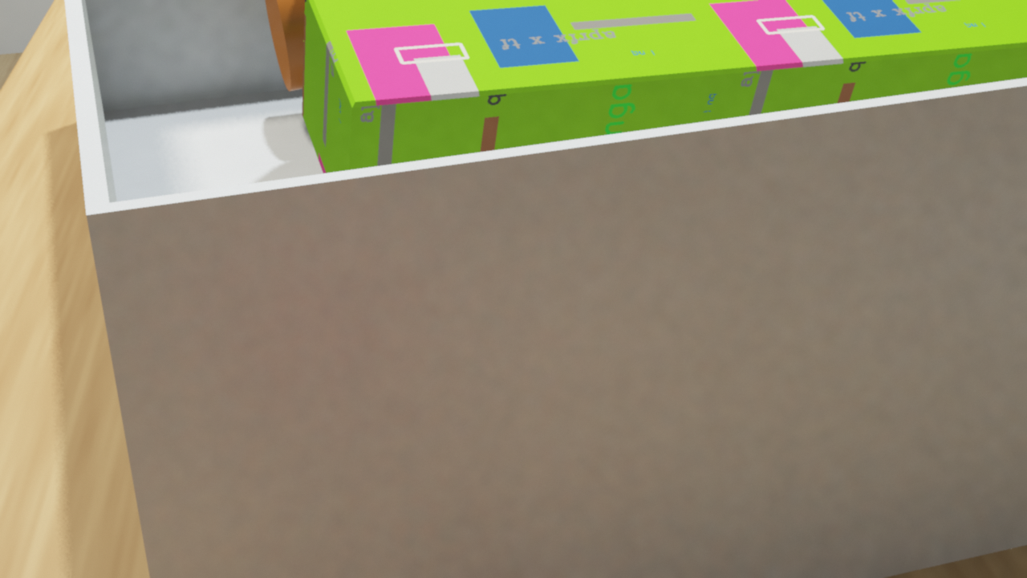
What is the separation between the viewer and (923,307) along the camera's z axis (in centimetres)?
31.1

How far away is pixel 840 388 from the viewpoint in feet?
1.029

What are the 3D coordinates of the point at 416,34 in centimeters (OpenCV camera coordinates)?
(-2.1, -5.5, 31.3)

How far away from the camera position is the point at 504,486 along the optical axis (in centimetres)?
29.8

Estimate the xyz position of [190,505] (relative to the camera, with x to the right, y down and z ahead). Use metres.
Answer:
(-0.062, 0.042, 0.278)

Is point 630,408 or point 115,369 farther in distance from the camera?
point 630,408

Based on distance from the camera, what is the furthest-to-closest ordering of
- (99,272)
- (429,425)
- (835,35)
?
1. (835,35)
2. (429,425)
3. (99,272)

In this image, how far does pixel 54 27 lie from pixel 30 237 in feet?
0.907

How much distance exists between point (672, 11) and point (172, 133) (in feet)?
1.097

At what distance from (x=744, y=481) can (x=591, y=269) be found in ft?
0.223

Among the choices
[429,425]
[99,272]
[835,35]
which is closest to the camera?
[99,272]

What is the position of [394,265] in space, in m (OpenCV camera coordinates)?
(-0.022, -0.004, 0.269)

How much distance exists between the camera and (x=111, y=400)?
1.394 ft

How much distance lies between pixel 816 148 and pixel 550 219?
0.183ft

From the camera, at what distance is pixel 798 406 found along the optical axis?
12.30 inches

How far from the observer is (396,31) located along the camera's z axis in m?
0.312

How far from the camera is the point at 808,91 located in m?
0.329

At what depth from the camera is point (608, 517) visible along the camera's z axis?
0.310 metres

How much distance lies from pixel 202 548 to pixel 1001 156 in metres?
0.181

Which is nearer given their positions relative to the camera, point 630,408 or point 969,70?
point 630,408

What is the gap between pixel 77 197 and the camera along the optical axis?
0.562m

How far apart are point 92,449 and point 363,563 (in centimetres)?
13.6

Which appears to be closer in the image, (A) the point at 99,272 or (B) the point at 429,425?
(A) the point at 99,272
